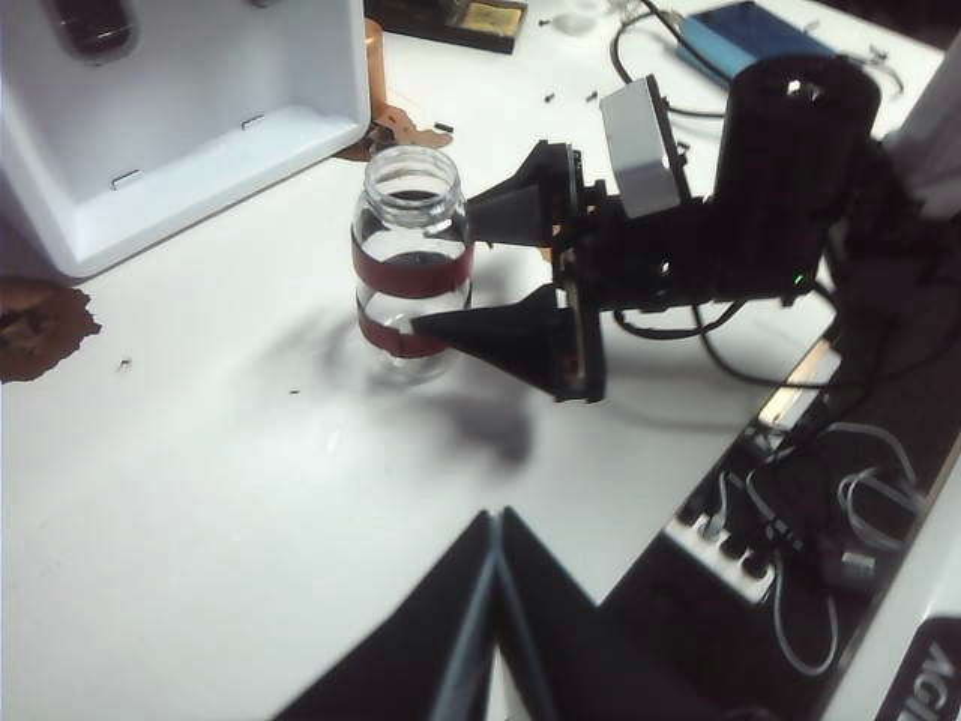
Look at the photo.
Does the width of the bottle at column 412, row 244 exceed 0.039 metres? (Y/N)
Y.
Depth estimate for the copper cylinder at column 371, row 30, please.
0.528 metres.
